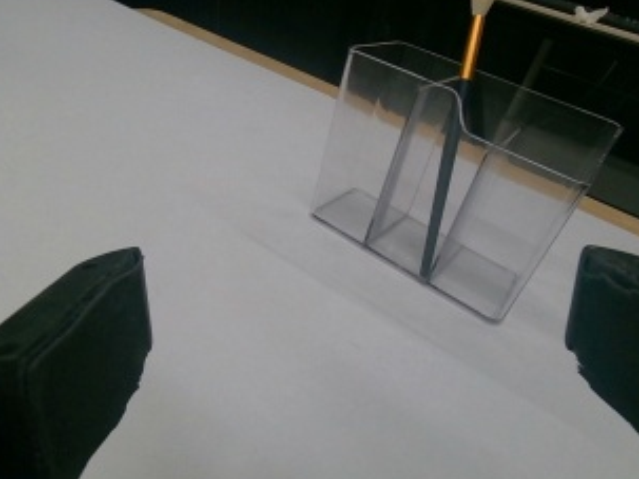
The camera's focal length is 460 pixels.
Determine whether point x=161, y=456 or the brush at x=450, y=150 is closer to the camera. point x=161, y=456
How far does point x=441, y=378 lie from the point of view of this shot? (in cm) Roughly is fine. 21 centimeters
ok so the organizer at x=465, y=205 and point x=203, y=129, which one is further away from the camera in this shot point x=203, y=129
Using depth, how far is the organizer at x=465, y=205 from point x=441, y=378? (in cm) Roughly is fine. 8 centimeters
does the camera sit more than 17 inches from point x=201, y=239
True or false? false
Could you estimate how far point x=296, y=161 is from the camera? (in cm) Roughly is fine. 35 centimeters
